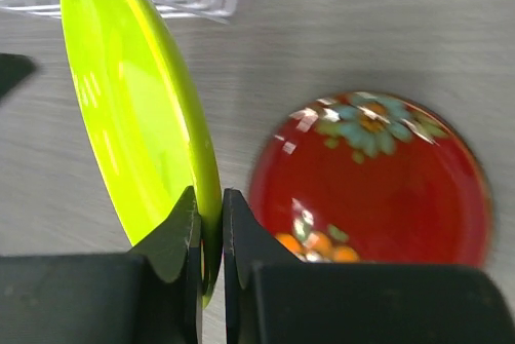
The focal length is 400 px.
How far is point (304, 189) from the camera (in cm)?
28.4
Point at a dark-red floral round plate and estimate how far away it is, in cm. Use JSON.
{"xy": [363, 179], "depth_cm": 26.4}
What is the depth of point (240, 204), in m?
0.122
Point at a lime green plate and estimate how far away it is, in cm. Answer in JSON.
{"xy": [141, 105], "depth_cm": 18.9}
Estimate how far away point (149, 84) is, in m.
0.176
